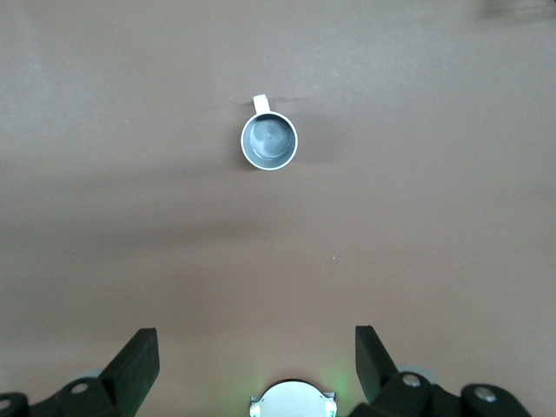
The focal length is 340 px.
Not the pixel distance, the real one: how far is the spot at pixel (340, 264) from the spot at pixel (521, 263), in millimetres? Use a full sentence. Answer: The Euclidean distance from the spot at pixel (340, 264) to the spot at pixel (521, 263) measures 347 millimetres.
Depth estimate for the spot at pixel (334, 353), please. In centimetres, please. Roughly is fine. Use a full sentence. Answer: The camera sees the spot at pixel (334, 353) at a depth of 70 centimetres.
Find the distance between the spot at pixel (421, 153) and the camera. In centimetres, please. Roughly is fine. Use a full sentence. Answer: Looking through the camera, the spot at pixel (421, 153) is about 58 centimetres away.
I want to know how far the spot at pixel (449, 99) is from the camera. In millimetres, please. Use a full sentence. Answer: From the viewpoint of this photo, the spot at pixel (449, 99) is 556 millimetres away.
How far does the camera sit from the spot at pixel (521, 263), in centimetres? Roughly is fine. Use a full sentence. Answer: The spot at pixel (521, 263) is at a depth of 64 centimetres.
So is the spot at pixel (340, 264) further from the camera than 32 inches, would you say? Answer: No
